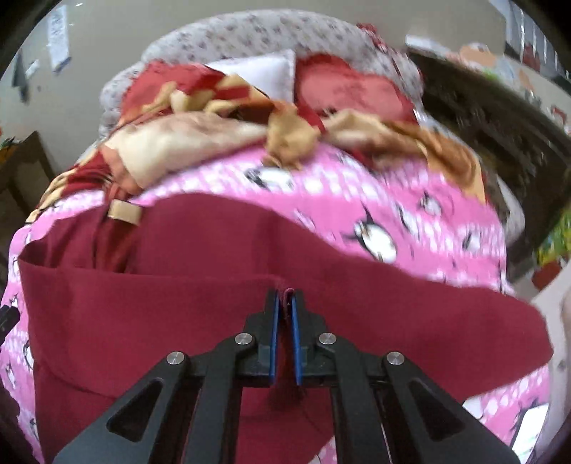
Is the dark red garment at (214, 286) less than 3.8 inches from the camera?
No.
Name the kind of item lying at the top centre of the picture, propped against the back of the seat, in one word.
Pillow
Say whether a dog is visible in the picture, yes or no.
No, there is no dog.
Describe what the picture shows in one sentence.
A dark gripper reaches toward a dark red garment spread over a pink patterned cover, with pillows and a patterned scarf-like cloth behind it.
